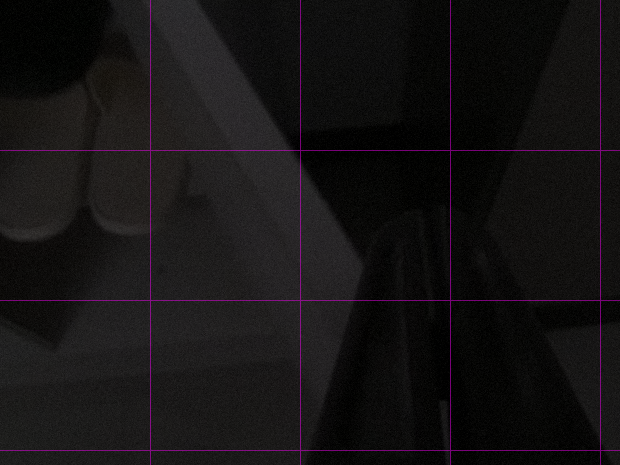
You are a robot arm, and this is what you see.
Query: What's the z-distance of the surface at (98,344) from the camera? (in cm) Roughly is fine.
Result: 85
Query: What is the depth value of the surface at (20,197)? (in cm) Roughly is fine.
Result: 65
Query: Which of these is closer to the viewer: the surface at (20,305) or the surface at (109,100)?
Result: surface at (109,100)
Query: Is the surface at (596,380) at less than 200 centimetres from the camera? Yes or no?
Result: yes
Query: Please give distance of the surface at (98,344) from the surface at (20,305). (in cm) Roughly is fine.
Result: 10
